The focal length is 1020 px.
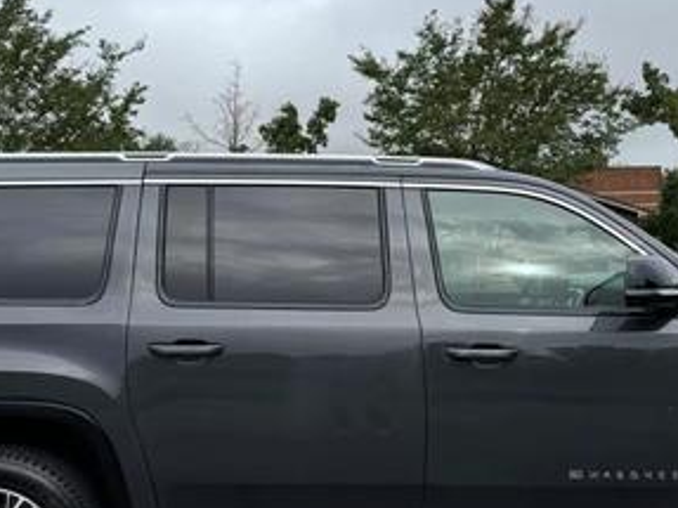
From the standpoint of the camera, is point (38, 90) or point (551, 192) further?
point (38, 90)

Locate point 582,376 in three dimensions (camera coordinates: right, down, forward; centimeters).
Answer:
(92, 46, 384)

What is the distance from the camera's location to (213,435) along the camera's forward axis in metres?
3.83

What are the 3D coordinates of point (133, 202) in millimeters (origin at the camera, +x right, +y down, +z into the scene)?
(-812, -205, 4083)

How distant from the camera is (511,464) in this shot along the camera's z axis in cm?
383

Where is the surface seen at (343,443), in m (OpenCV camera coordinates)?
(0.02, 0.71, 3.83)

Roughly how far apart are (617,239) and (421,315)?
0.87 m

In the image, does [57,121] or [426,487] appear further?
[57,121]

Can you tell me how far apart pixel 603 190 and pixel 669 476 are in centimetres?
4590

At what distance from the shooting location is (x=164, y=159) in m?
4.20

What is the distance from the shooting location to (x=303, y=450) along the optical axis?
3.83 metres

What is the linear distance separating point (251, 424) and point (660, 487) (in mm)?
1562

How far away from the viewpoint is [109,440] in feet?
12.6

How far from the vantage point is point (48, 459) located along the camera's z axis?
393cm

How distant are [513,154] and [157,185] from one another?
19.5 metres

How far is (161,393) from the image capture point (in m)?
3.83

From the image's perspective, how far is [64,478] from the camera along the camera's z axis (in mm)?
3898

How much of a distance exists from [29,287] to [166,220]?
1.91ft

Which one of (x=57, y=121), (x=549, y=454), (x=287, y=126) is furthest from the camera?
(x=287, y=126)

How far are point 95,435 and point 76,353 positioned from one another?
32cm

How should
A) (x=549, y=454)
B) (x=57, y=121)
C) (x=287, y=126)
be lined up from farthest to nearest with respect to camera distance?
(x=287, y=126)
(x=57, y=121)
(x=549, y=454)

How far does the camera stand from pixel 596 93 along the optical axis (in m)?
23.5
